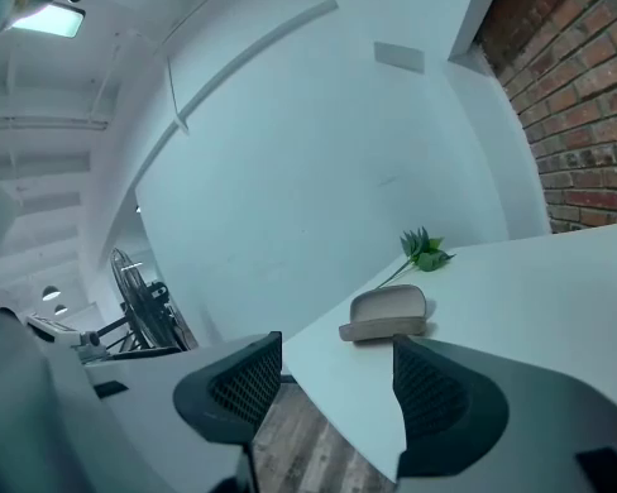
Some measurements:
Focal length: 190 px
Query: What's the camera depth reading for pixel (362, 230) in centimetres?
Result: 85.1 centimeters.
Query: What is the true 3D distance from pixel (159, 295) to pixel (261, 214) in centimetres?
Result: 96.0 centimeters.
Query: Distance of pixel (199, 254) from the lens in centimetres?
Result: 134.6 centimeters.
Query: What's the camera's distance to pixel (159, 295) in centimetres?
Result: 118.3 centimeters.
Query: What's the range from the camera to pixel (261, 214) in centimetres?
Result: 104.6 centimeters.
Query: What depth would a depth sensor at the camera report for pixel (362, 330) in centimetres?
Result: 33.1 centimeters.
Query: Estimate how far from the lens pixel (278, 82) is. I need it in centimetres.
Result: 83.8 centimeters.
